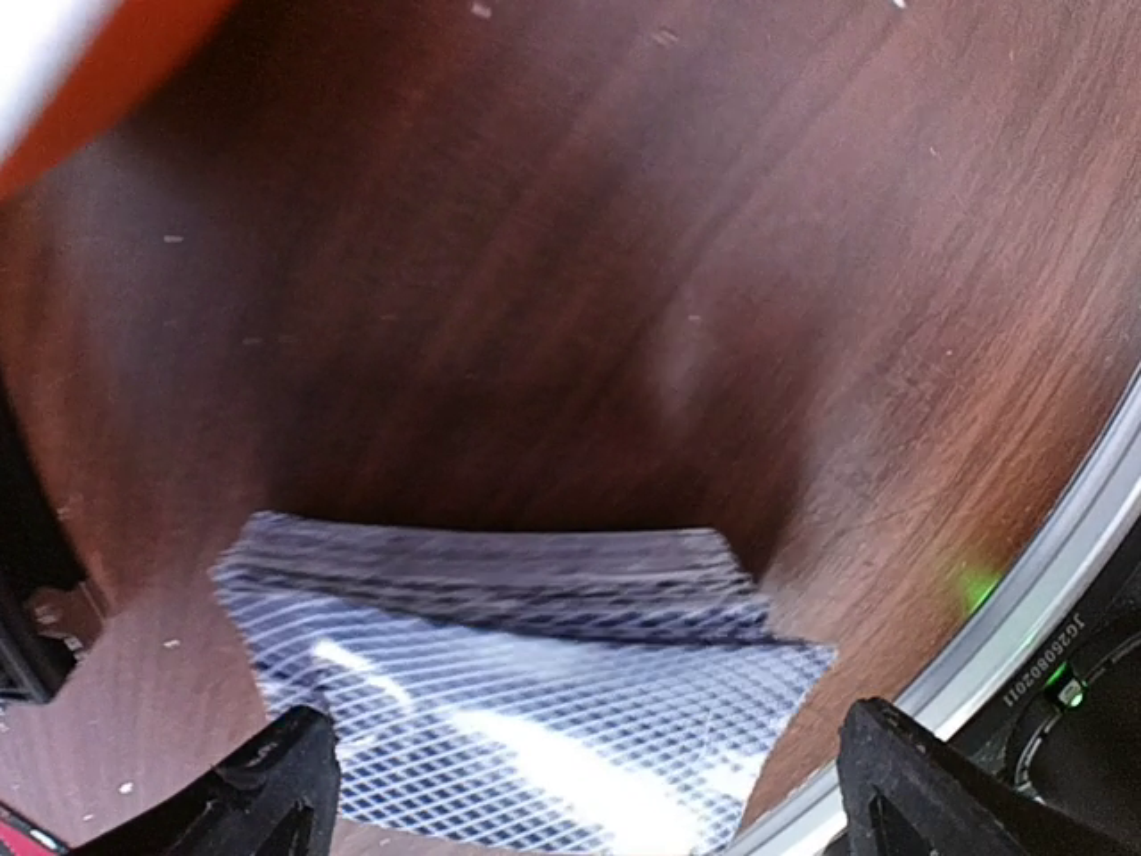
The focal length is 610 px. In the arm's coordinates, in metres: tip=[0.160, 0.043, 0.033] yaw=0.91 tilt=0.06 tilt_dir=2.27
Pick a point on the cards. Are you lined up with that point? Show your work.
Cards: at (519, 660)
Spot straight below the gripper: (588, 748)
Error right in the image ≈ -0.009 m
Error up in the image ≈ 0.022 m
Image right, in the arm's axes = (cos(yaw), sin(yaw)) = (cos(0.91), sin(0.91)) = (0.614, 0.790)
Image up, in the arm's axes = (-sin(yaw), cos(yaw)) = (-0.790, 0.614)
Move = error right × image right + error up × image up = -0.009 × (0.614, 0.790) + 0.022 × (-0.790, 0.614) = (-0.023, 0.006) m
Target = tip + move = (0.160, 0.043) + (-0.023, 0.006) = (0.137, 0.049) m
Length of the move = √((-0.023)² + 0.006²) = 0.024 m
Lined up (within 0.02 m)? 0.024 ≥ 0.02, so no
